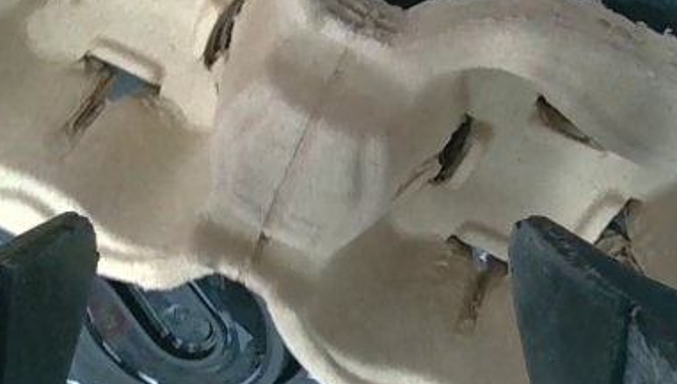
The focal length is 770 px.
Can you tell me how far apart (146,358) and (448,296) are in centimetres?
11.2

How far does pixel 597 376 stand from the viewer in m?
0.10

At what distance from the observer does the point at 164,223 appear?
187 millimetres

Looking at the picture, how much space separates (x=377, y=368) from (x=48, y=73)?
11.3cm

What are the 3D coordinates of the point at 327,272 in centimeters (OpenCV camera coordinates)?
(-0.2, 1.9, 18.3)

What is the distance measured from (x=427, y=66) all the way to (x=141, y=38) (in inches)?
3.52

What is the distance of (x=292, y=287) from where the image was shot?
0.18 metres

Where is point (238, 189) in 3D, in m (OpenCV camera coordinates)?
(-0.021, -0.001, 0.164)

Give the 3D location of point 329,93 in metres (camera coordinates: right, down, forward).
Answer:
(-0.002, -0.019, 0.148)

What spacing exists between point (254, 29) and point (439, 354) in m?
0.09

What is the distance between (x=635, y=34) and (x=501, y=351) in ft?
0.28

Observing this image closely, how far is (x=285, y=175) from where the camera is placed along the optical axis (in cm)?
15.8

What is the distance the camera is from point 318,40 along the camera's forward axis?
14.4cm

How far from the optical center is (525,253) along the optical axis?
0.14 metres

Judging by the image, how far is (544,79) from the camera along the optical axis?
0.14m

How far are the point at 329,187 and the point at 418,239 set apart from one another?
54mm

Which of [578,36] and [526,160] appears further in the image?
[526,160]

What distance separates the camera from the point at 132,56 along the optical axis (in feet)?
0.65

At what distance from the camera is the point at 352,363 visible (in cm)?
18.5

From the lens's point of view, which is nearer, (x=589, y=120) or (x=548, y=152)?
(x=589, y=120)
